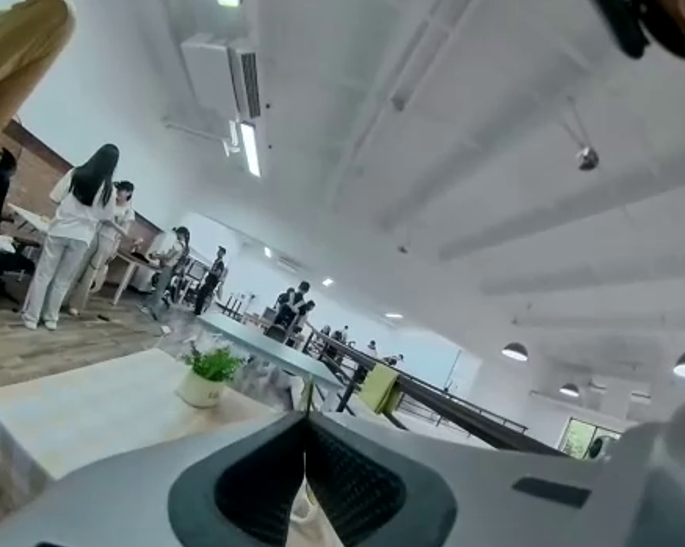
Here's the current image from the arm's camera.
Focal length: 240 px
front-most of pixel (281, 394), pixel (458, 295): Pixel (281, 394)
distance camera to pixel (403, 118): 2.08 metres
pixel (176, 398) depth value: 0.42 metres
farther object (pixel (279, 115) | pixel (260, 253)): Pixel (260, 253)
